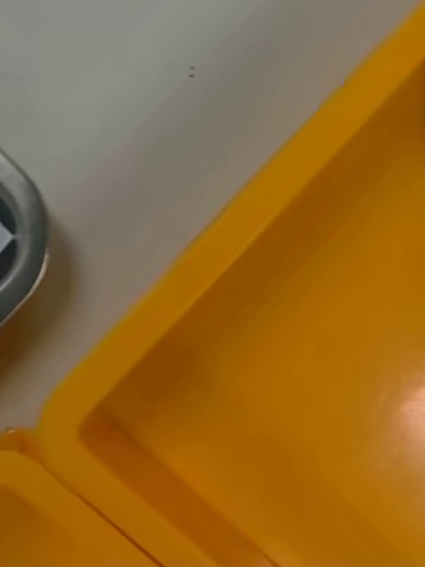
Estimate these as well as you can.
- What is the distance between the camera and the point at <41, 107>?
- Looks like 0.317 m.
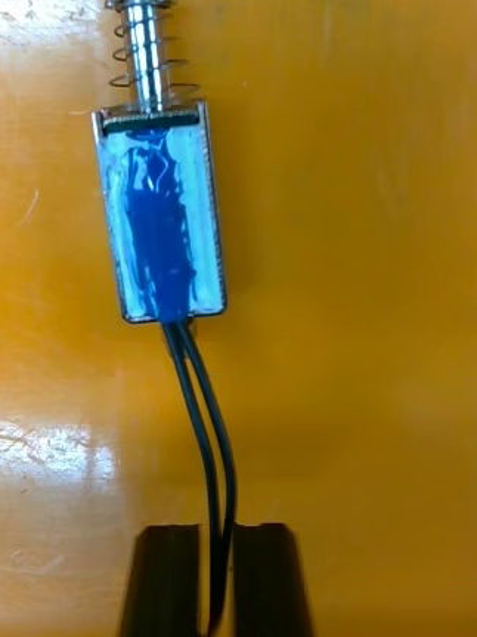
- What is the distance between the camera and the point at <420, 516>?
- Looks like 0.125 m.
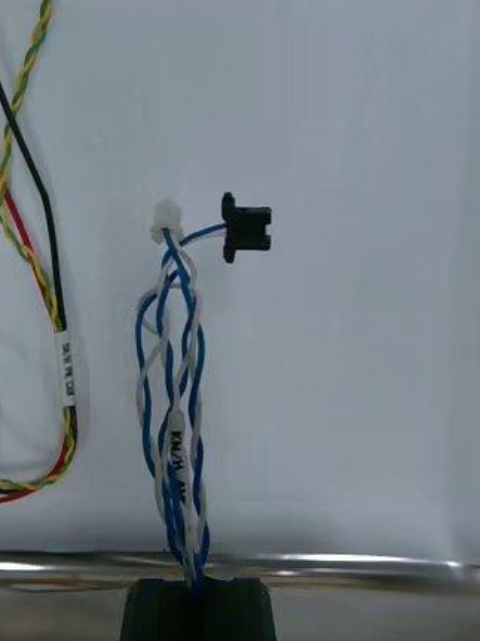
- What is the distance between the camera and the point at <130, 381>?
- Looks like 0.179 m.
